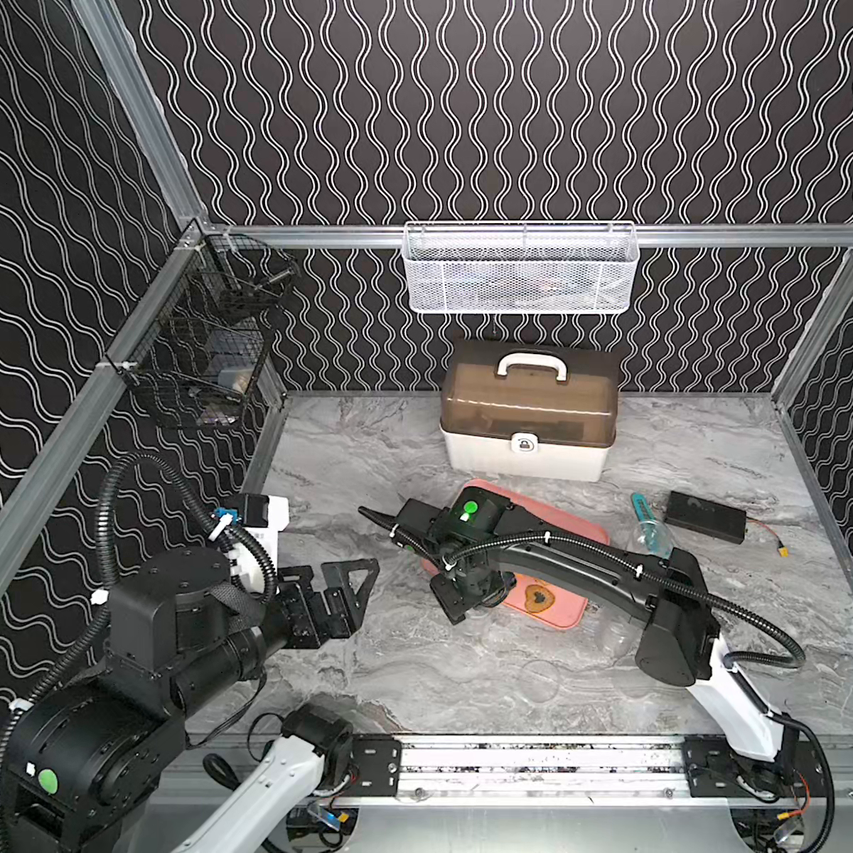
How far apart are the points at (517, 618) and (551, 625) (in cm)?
6.0
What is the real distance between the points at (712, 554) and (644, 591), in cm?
52.5
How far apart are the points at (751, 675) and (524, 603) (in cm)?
37.7
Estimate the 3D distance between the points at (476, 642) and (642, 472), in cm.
48.2
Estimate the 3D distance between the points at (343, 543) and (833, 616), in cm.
87.2
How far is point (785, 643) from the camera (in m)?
0.440
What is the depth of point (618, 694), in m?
0.820
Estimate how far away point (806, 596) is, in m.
0.922
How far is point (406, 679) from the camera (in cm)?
83.7
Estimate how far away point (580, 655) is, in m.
0.860
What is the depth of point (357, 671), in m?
0.844
